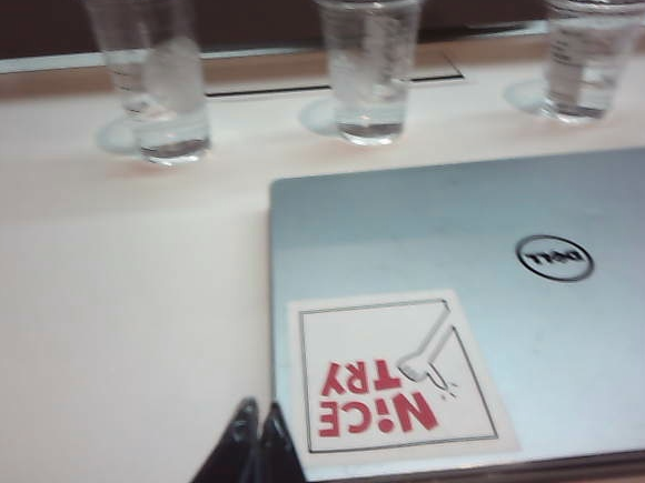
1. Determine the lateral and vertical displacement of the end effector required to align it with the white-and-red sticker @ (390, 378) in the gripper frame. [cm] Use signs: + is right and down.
4.4, 9.5
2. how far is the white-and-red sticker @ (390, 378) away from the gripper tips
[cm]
14.5
